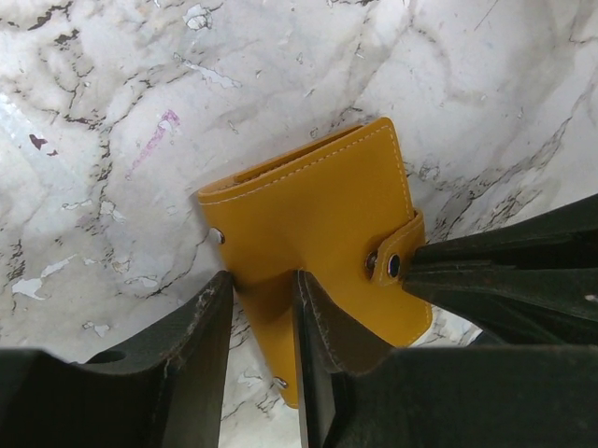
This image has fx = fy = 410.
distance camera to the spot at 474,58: 18.0 centimetres
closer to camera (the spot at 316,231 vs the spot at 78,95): the spot at 78,95
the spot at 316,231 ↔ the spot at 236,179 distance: 3.4 centimetres
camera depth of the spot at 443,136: 18.5 centimetres
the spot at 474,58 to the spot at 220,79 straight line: 11.6 centimetres
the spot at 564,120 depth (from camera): 22.0 centimetres
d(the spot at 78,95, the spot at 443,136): 14.7 centimetres
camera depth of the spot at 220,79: 13.4 centimetres
